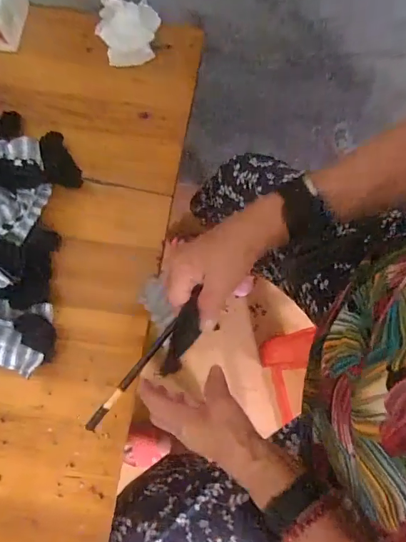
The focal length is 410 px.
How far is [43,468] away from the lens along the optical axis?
46.4 centimetres

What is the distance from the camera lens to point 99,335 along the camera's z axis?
51.3 cm

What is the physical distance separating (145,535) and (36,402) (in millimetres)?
204

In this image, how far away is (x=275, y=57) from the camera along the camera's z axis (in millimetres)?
658

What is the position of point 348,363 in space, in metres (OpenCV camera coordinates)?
(0.134, 0.086, 0.358)

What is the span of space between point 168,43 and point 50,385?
498 millimetres

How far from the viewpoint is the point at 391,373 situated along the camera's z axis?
26.7cm

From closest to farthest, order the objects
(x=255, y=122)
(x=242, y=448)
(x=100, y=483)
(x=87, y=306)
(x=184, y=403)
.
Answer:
1. (x=242, y=448)
2. (x=184, y=403)
3. (x=100, y=483)
4. (x=87, y=306)
5. (x=255, y=122)

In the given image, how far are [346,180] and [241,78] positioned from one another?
0.453m

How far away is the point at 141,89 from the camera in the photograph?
1.983ft

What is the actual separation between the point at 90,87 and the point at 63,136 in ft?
0.279

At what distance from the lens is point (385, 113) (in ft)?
2.324

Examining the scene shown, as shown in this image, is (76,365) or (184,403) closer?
(184,403)

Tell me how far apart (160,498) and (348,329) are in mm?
308

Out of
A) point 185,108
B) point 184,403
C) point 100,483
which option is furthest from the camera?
point 185,108

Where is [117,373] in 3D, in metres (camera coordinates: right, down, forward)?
(-0.105, 0.131, 0.497)

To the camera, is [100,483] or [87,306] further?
[87,306]

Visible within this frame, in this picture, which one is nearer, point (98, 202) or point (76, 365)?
point (76, 365)

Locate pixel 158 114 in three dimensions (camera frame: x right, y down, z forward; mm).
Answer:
(-60, -211, 601)

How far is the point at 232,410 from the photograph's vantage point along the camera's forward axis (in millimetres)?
375

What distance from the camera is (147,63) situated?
62.1 centimetres

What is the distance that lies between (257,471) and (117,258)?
32.3 centimetres

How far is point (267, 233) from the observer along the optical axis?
36.9 centimetres
